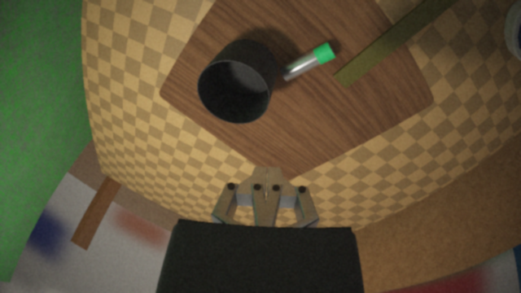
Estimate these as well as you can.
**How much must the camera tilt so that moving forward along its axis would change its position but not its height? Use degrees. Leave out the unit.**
42

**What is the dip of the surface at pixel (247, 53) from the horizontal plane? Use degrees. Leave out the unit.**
90

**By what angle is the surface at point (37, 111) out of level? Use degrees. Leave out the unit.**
90

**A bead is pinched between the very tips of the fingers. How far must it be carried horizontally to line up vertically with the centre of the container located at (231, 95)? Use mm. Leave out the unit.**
63

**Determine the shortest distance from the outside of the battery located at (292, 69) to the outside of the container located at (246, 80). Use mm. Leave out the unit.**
4

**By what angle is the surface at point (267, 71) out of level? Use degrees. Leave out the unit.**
90

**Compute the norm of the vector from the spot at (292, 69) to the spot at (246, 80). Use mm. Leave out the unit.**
74

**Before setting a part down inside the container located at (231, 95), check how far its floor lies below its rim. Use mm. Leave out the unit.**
66

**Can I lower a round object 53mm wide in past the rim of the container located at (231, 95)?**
Yes

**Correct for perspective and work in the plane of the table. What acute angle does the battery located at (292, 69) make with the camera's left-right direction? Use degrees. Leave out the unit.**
38

